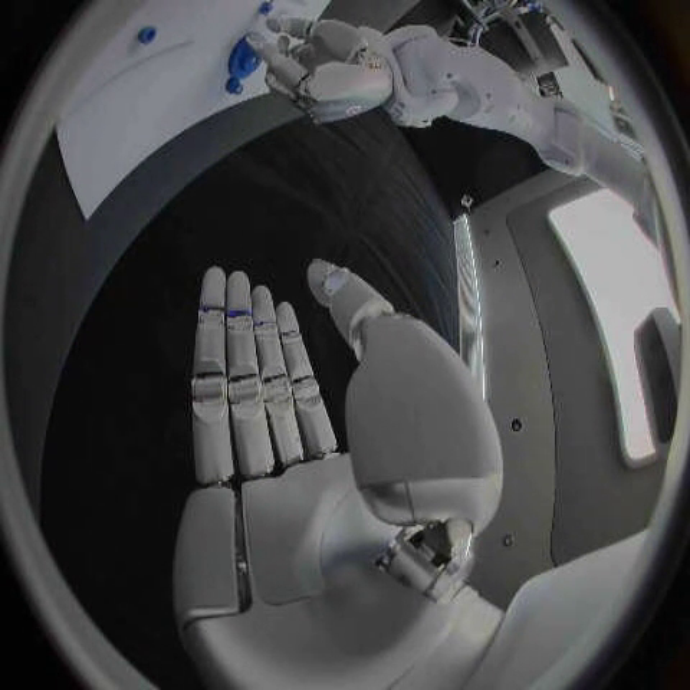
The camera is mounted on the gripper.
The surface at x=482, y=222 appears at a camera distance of 1570 mm.
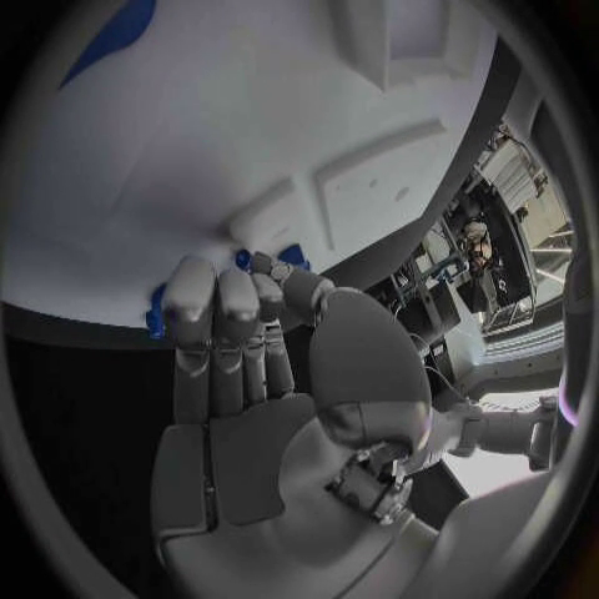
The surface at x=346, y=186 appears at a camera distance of 109 mm.
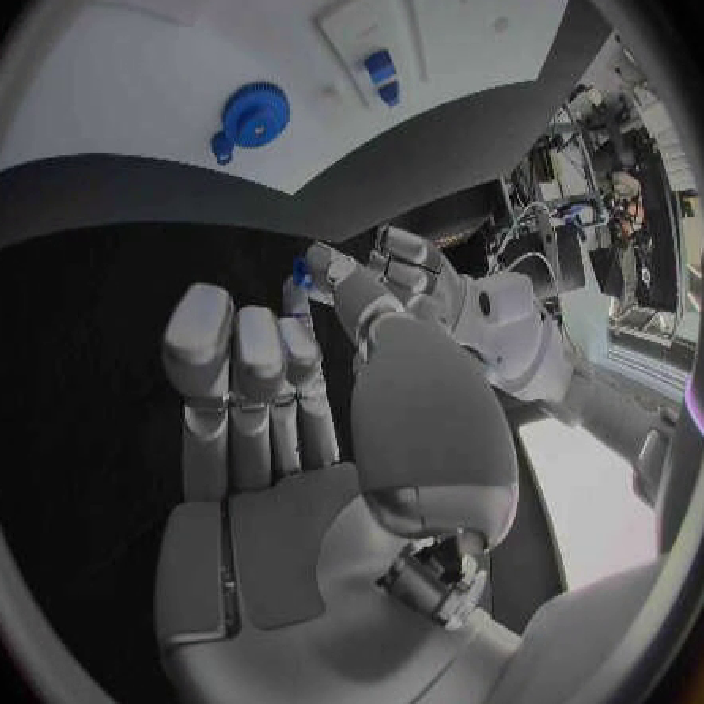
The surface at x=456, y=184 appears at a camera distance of 480 mm.
